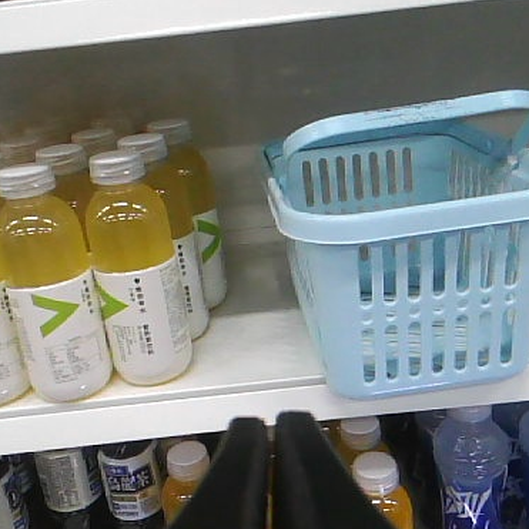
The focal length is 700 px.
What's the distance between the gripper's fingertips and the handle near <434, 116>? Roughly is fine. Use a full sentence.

The gap between the jaw tips and the handle near <434, 116> is about 36 centimetres.

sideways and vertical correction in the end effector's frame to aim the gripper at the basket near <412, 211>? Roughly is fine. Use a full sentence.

To line the gripper up with the basket near <412, 211> in its own frame, it should move 10 centimetres to the right and 4 centimetres down.

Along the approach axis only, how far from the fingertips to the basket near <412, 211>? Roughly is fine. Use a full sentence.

Only counting the approach direction, the basket near <412, 211> is forward of the fingertip plane by 32 centimetres.

